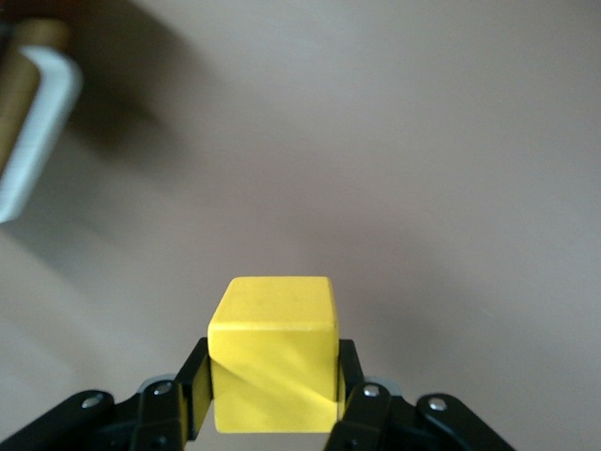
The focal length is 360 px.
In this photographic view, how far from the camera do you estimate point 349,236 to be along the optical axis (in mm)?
411

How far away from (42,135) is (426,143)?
349 mm

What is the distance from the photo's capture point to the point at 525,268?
385 mm

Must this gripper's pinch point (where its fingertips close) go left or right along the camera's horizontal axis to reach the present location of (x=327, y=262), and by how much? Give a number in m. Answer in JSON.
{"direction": "right", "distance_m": 0.039}

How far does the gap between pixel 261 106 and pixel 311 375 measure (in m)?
0.32

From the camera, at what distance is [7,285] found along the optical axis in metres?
0.51

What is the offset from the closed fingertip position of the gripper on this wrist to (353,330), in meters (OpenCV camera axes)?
(0.072, 0.065, 0.273)

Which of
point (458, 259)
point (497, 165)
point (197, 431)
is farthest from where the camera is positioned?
point (458, 259)

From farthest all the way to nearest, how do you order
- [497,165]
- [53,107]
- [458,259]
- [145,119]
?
[145,119] → [458,259] → [497,165] → [53,107]

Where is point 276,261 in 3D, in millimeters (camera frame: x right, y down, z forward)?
(-31, 41, 434)

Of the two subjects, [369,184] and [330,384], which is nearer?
[330,384]

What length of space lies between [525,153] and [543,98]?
0.05m

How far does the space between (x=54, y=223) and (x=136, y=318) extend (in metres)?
0.17

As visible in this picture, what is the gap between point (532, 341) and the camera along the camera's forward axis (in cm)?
40.2

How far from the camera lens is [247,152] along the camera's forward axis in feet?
1.34

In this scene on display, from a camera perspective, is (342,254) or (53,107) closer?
(53,107)

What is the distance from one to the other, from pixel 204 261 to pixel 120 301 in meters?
0.14

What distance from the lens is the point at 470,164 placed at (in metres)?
0.37

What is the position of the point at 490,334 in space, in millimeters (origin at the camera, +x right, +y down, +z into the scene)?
(212, 121, 408)

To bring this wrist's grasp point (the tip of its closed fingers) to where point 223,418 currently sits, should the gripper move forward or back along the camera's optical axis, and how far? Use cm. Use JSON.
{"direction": "back", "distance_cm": 2.2}

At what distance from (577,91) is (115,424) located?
43.3 cm

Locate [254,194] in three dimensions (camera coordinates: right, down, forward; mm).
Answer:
(-56, -38, 419)

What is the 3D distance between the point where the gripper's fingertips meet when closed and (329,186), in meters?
0.26

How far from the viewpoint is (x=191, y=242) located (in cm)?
44.8

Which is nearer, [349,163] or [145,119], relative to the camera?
[349,163]

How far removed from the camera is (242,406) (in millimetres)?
141

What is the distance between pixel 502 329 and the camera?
1.328 ft
